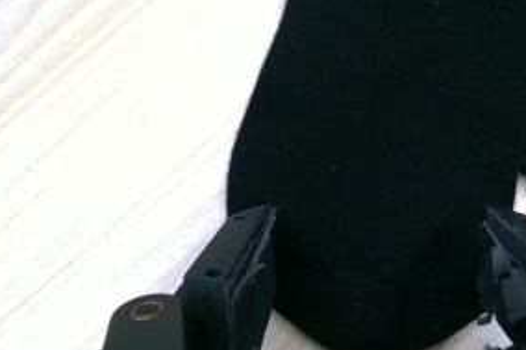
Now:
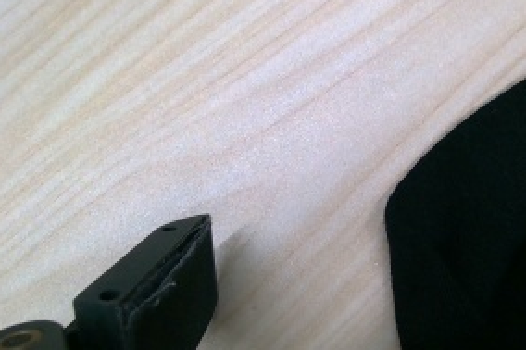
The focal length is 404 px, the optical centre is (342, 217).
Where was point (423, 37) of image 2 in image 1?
hidden
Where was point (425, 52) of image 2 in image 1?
hidden
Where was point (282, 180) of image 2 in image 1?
out of view
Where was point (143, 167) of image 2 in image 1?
out of view
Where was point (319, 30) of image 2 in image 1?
[112, 252]
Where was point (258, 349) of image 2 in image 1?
out of view
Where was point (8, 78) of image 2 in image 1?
out of view
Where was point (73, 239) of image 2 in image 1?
out of view
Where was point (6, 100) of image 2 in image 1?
out of view
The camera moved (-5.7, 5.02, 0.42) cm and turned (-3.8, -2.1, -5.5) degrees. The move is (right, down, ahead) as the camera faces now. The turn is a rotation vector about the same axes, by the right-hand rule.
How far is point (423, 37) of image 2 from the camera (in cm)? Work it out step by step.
Same point in image 1: hidden, so can't triangulate
Depth ≈ 11.5 cm
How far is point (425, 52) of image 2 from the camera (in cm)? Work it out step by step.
Same point in image 1: hidden, so can't triangulate
Depth ≈ 11.4 cm
